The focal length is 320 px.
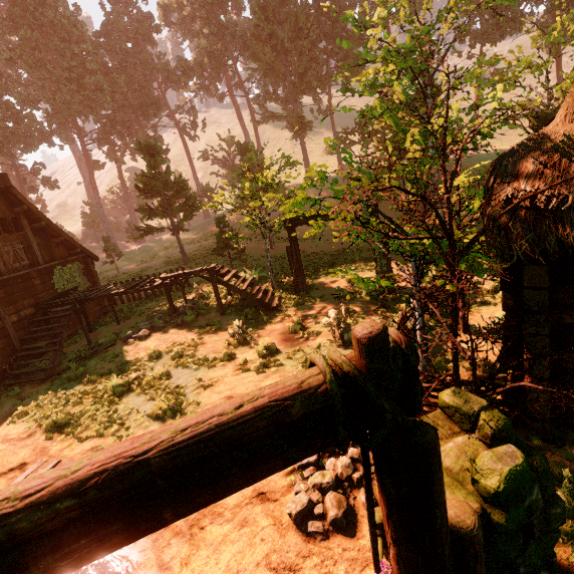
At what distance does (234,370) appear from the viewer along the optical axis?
30.4 ft

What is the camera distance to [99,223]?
4674 cm

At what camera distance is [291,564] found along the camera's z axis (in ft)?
13.8

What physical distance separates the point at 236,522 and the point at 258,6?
47177mm

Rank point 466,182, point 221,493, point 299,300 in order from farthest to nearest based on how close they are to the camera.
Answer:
point 299,300
point 466,182
point 221,493

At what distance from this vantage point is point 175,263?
25.0m

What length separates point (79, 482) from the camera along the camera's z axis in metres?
1.28

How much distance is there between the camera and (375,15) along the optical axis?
36.0ft

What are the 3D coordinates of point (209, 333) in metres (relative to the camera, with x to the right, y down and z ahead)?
(-2.88, 1.72, 12.06)

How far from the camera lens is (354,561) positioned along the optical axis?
13.4ft

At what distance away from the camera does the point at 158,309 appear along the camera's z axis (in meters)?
16.3

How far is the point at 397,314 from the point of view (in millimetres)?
10644

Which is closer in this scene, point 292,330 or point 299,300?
point 292,330

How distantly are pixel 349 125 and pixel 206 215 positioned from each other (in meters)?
41.3

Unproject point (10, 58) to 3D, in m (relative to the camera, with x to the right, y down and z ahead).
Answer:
(-24.96, -20.67, 28.71)

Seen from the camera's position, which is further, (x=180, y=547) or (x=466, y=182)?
(x=466, y=182)

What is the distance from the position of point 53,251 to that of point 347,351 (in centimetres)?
1596

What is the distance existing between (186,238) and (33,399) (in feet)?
98.9

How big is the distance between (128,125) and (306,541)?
4524cm

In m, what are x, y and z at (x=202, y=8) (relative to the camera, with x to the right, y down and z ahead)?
(-10.44, -34.43, 38.63)

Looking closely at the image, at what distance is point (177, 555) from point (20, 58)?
44.2 metres

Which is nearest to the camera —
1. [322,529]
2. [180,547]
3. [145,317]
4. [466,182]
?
[322,529]

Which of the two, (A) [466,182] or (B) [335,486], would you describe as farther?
(A) [466,182]
